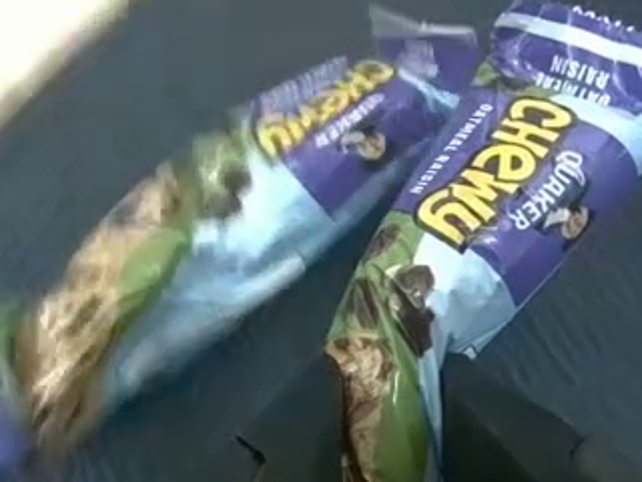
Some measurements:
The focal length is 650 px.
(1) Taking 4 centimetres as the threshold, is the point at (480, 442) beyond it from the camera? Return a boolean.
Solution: True
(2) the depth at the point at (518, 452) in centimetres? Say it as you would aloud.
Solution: Seven centimetres
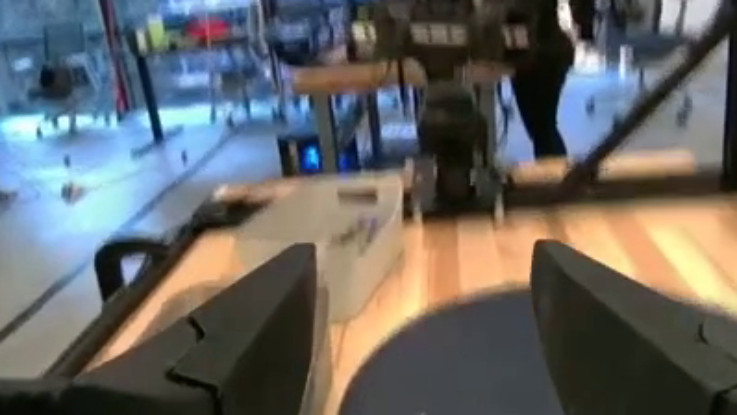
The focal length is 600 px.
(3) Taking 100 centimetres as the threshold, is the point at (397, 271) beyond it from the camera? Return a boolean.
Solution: False
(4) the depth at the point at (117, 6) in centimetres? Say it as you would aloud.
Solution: Four hundred seventy-four centimetres
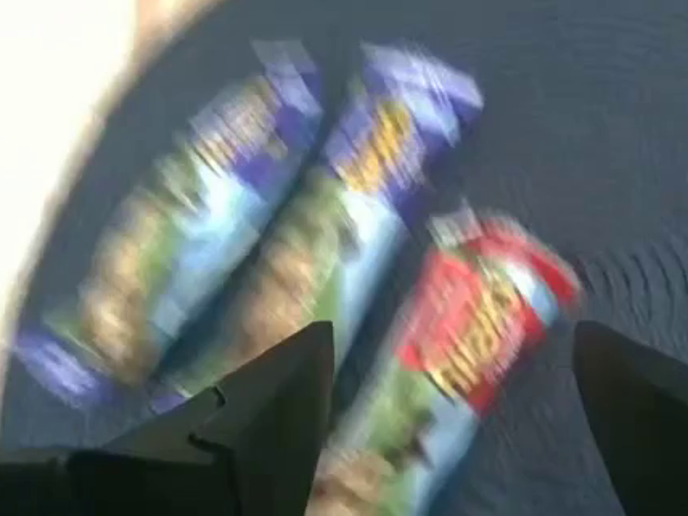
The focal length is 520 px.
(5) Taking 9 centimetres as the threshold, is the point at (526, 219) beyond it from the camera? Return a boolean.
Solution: True
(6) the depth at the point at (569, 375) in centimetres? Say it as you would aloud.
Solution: Fourteen centimetres
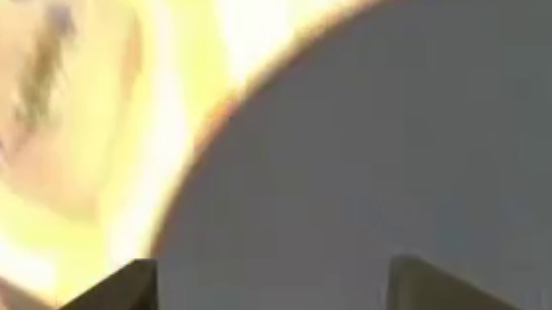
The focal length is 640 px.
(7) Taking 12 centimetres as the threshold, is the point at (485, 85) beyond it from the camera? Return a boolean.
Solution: True
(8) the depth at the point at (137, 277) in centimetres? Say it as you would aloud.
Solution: Nine centimetres
